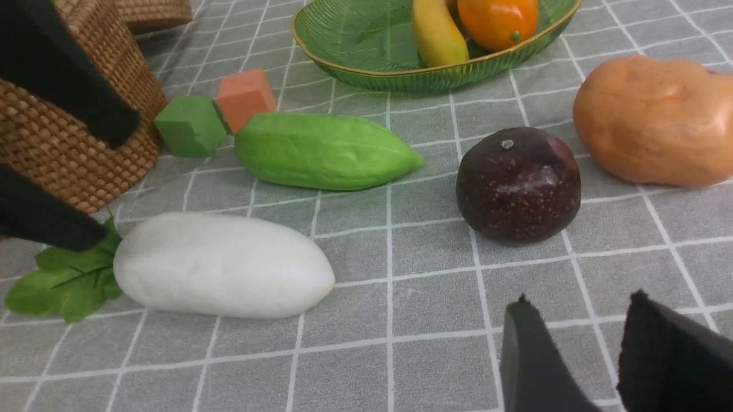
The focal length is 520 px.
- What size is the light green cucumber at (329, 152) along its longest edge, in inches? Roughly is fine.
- 5 in
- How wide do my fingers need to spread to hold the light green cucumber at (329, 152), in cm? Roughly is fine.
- 5 cm
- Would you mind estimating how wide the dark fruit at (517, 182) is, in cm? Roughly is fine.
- 6 cm
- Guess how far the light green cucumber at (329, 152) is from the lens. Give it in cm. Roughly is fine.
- 31 cm
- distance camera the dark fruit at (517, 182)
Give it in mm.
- 253 mm
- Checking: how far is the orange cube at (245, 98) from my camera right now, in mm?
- 405 mm
